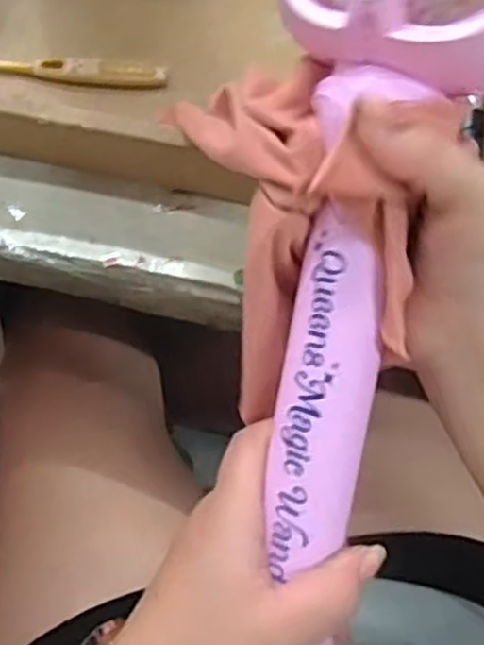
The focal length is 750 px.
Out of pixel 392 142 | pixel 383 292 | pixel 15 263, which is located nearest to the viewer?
pixel 392 142

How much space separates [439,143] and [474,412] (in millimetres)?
118

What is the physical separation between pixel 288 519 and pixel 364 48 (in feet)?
0.599

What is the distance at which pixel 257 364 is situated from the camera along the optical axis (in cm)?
32.5

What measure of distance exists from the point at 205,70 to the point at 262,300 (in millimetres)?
198

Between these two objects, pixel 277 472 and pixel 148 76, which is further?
pixel 148 76

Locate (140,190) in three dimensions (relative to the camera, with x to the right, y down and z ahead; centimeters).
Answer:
(-6.0, -7.8, 43.6)

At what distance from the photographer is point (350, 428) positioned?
306 millimetres

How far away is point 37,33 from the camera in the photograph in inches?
17.85

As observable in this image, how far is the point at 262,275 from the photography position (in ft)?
1.020

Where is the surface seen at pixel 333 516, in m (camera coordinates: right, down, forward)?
(0.035, 0.076, 0.310)

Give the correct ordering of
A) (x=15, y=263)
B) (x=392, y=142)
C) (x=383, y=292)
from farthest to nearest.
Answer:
(x=15, y=263) > (x=383, y=292) > (x=392, y=142)

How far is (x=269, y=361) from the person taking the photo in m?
0.323

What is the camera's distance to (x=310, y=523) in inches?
12.08

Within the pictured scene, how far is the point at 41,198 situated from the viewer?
17.11 inches

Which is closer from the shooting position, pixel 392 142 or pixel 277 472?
pixel 392 142

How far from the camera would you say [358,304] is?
297mm

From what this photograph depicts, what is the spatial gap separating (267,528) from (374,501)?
0.230 metres

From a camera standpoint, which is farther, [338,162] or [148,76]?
[148,76]

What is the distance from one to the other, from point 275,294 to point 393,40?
0.107 m

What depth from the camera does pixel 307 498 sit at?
0.306 meters

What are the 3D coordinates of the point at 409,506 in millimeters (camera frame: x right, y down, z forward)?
(109, 120, 521)

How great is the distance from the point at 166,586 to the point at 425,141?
19.7 cm
